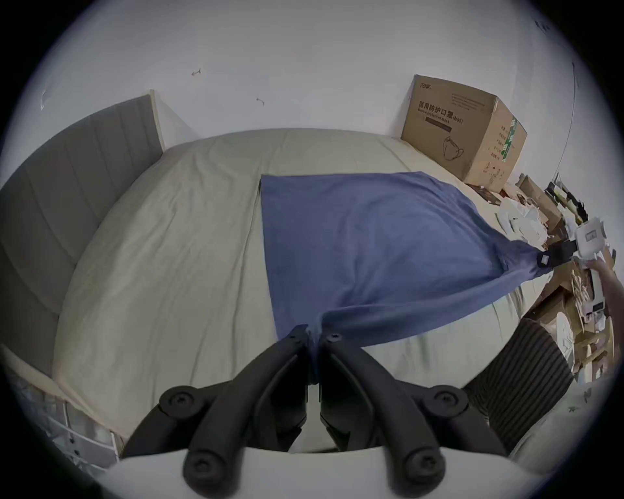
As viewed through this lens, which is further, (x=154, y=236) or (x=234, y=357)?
(x=154, y=236)

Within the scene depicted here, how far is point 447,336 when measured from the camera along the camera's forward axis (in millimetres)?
208

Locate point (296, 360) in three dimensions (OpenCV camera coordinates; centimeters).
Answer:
(-0.7, 5.2, 7.7)

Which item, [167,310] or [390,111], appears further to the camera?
[390,111]

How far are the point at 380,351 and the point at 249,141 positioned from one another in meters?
0.852

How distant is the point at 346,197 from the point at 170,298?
39.5 cm

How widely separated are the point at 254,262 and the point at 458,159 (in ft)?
3.351

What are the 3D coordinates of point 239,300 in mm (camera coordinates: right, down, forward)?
(-99, 67, 233)

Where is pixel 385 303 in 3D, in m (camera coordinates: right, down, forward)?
(0.104, 0.075, 0.240)

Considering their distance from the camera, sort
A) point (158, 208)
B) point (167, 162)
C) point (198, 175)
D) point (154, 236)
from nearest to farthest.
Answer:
point (154, 236) < point (158, 208) < point (198, 175) < point (167, 162)

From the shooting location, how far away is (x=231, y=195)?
1.274 ft

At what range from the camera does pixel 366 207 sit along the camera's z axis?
387 mm

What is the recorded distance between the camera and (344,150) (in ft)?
2.134

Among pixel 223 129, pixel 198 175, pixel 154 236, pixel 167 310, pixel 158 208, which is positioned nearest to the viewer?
pixel 167 310

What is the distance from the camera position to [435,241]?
336 mm

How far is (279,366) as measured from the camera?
6.9cm

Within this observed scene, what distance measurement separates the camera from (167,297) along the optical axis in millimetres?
219

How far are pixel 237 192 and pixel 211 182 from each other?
11.0cm

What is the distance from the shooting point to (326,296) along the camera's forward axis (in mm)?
245

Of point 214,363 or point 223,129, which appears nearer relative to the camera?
point 214,363

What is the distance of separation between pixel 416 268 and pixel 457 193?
0.438m

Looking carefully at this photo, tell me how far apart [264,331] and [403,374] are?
184mm

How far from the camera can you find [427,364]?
0.185 m
